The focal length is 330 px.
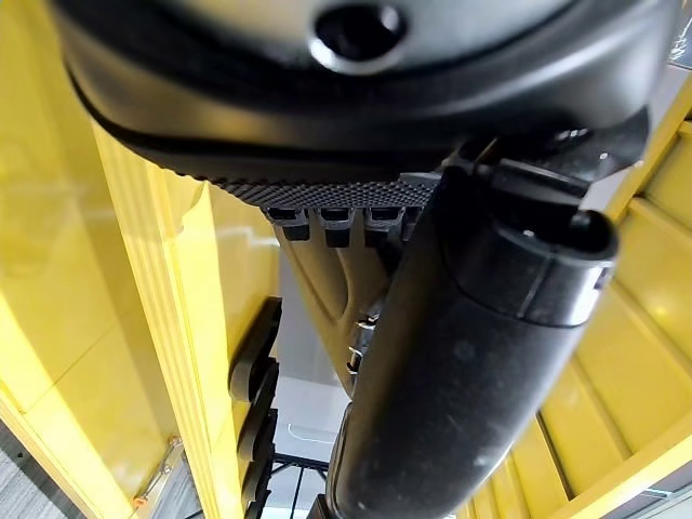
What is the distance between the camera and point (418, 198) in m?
0.084

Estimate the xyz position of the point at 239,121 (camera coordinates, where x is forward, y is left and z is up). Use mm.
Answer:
(61, 23, 28)

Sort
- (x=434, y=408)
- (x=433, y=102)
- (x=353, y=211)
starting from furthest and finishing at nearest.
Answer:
(x=353, y=211)
(x=434, y=408)
(x=433, y=102)

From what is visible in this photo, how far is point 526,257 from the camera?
5.6 centimetres

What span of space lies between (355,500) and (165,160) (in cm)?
10.7

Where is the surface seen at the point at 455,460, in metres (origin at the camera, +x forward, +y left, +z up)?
(0.082, -0.024, -0.047)

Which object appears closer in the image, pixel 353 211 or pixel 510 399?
pixel 510 399

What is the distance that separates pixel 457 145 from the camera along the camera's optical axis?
61 mm

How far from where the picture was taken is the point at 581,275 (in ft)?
0.187

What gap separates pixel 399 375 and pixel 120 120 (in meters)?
0.079

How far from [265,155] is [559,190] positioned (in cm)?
5.6

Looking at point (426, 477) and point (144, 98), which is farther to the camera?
point (426, 477)

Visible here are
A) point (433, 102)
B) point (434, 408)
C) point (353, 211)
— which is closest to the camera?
point (433, 102)

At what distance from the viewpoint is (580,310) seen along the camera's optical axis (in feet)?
0.204

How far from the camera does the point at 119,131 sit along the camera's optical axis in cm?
6.7

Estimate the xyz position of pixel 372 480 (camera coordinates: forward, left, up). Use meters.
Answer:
(0.093, -0.003, -0.059)

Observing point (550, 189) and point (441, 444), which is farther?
point (441, 444)

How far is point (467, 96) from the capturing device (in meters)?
0.053

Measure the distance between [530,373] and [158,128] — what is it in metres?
0.091

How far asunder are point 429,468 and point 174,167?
0.095 meters

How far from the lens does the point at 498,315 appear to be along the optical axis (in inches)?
2.49

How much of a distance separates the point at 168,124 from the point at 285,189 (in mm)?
27

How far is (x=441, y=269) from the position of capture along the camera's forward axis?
67 mm
